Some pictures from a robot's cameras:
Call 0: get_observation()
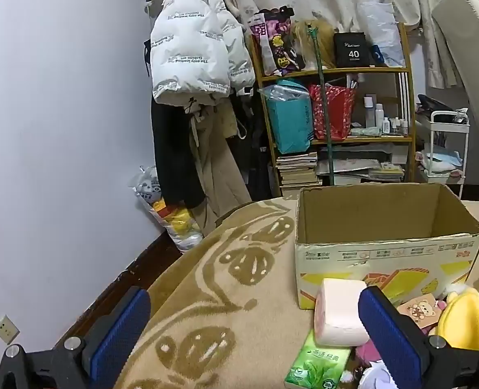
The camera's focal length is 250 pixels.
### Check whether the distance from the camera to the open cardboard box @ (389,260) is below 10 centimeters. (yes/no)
no

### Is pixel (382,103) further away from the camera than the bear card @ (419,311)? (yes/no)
yes

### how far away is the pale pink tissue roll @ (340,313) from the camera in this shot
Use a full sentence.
Relative to the camera, the pale pink tissue roll @ (340,313) sits at a depth of 20.1 centimeters.

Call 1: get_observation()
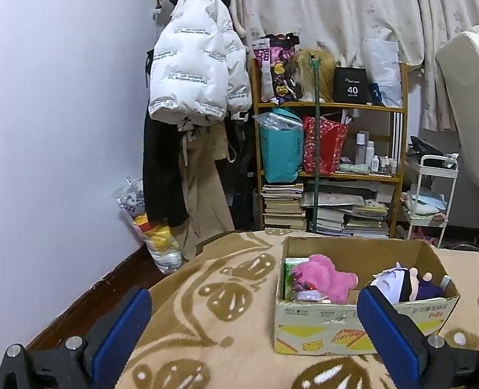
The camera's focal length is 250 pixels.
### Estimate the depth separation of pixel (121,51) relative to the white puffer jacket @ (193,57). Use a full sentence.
Behind the white puffer jacket @ (193,57), at a greater camera distance, sits pixel (121,51), by 25.1 centimeters.

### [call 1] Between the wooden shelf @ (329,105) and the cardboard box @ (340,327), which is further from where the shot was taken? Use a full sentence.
Of the cardboard box @ (340,327) and the wooden shelf @ (329,105), the more remote from the camera is the wooden shelf.

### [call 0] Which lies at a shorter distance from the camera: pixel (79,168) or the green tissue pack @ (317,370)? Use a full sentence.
Between pixel (79,168) and the green tissue pack @ (317,370), the lens is nearest to the green tissue pack @ (317,370).

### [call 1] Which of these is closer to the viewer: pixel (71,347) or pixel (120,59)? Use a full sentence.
Of the two, pixel (71,347) and pixel (120,59), the one nearest the camera is pixel (71,347).

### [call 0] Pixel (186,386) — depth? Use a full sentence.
Along the camera's viewing axis, pixel (186,386) is 23.2 centimeters out.

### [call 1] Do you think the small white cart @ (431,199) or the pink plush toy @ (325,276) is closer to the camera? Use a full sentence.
Measured from the camera, the closer of the small white cart @ (431,199) and the pink plush toy @ (325,276) is the pink plush toy.

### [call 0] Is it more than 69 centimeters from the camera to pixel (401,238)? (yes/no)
no

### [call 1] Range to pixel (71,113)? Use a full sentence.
Seen from the camera, pixel (71,113) lies at a depth of 84.2 centimeters.

